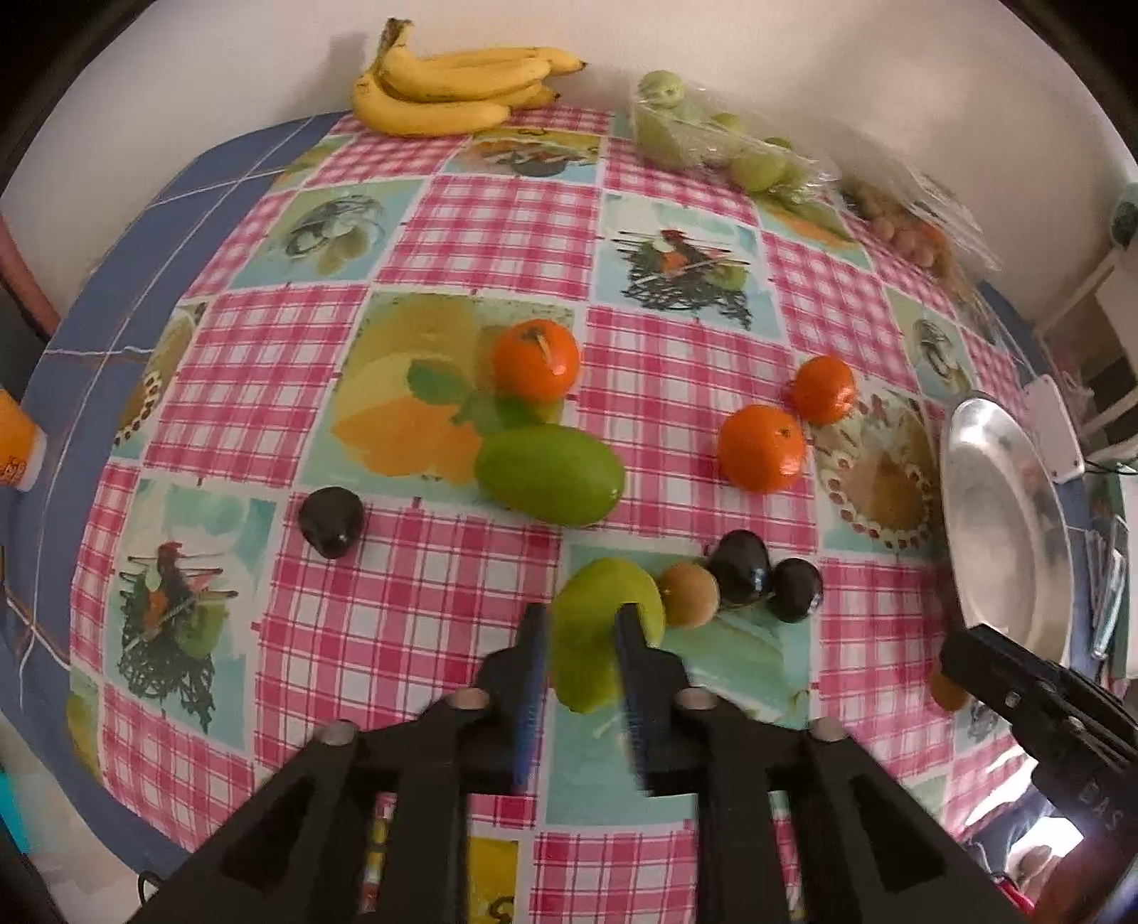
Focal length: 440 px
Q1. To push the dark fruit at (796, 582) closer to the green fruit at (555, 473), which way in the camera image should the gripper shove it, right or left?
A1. Left.

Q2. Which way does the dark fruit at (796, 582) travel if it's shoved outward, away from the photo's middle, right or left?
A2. Right.

